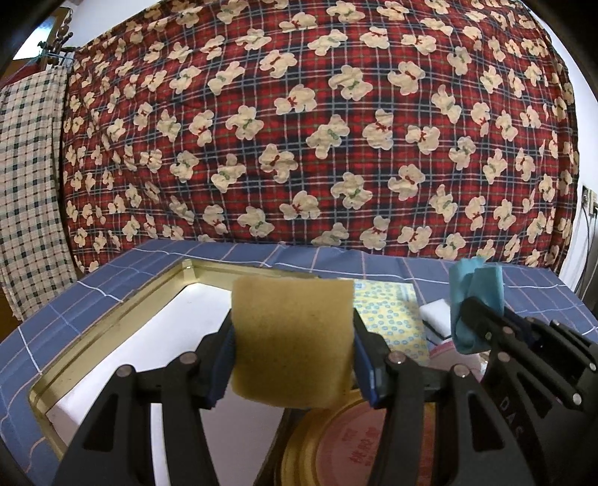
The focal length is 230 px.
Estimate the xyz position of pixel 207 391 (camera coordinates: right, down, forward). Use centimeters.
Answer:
(-2.9, 4.6, 6.4)

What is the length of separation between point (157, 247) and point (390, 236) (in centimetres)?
53.2

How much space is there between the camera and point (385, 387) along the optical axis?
0.214ft

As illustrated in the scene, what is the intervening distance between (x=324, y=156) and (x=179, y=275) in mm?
310

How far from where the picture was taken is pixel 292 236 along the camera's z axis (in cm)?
47.1

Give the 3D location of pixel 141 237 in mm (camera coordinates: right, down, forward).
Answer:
(-456, -55, 579)

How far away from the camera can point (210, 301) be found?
11.14 inches

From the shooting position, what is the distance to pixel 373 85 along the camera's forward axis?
30.3cm

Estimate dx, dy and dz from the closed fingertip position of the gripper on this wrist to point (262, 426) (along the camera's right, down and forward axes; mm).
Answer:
(-22, 93, 5)

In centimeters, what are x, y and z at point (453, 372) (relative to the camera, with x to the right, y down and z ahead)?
(6.0, 4.4, 6.2)

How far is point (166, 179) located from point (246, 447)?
52.3 cm

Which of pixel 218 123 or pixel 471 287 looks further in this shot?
pixel 218 123

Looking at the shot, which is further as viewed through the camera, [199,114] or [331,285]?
[199,114]

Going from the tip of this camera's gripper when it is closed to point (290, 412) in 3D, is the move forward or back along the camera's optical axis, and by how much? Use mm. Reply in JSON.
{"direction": "back", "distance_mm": 19}

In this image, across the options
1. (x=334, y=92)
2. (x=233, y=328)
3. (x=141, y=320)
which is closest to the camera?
(x=233, y=328)

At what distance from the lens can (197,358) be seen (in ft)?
0.243

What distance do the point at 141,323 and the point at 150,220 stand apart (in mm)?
427

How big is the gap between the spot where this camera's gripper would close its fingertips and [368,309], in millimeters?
95

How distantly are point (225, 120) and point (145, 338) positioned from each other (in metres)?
0.395

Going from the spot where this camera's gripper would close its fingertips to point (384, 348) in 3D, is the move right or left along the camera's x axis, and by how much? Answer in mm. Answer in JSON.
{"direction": "right", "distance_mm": 38}

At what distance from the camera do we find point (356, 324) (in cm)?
10.0

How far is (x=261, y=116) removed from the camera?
36.1 centimetres

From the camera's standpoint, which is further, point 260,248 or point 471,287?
point 260,248

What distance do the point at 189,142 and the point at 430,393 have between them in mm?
520

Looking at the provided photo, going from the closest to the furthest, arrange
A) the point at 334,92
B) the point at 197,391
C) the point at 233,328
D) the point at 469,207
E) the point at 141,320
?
the point at 197,391
the point at 233,328
the point at 141,320
the point at 334,92
the point at 469,207

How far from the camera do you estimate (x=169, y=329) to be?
22.8 centimetres

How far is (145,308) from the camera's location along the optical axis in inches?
9.04
